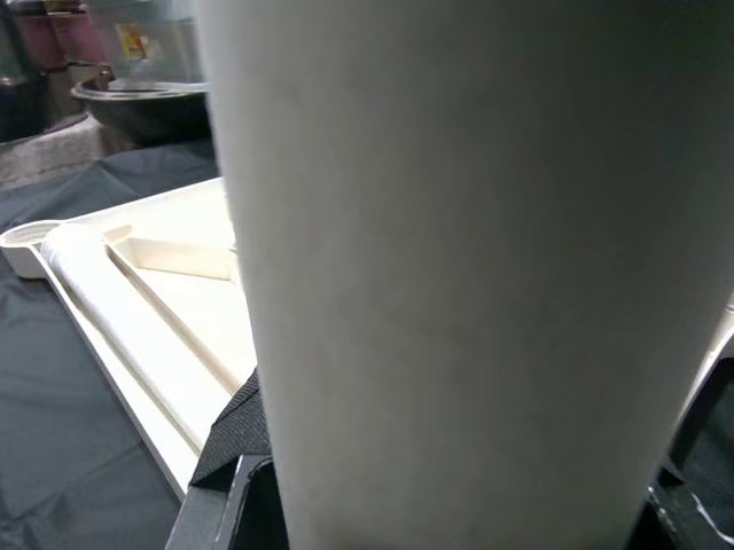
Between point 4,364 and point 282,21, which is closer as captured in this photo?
point 282,21

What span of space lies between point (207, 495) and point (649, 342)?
0.059m

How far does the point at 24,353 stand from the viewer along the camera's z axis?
284 millimetres

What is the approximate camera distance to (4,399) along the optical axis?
0.256m

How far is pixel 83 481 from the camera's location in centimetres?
21.8

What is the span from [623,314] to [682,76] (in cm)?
2.2

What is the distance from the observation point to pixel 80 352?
284 millimetres

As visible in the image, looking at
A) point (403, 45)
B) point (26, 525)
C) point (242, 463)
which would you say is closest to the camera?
point (403, 45)

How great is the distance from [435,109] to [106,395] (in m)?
0.278

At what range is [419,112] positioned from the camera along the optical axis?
4.0 cm

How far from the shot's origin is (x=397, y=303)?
4.8 centimetres

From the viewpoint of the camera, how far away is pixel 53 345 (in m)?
0.289

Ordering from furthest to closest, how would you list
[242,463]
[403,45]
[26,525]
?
[26,525], [242,463], [403,45]

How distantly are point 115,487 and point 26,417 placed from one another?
0.074 meters

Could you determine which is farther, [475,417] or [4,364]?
[4,364]

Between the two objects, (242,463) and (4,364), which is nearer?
(242,463)

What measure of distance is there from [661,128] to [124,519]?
9.58 inches

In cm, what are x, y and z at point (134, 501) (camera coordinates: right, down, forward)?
(-10.6, 10.6, 21.0)

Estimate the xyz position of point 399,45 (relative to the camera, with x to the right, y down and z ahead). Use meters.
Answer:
(0.003, -0.018, 0.038)

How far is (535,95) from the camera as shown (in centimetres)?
3.9

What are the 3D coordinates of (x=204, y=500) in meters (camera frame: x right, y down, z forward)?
(-0.023, 0.032, 0.064)

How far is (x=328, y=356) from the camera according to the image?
53 mm
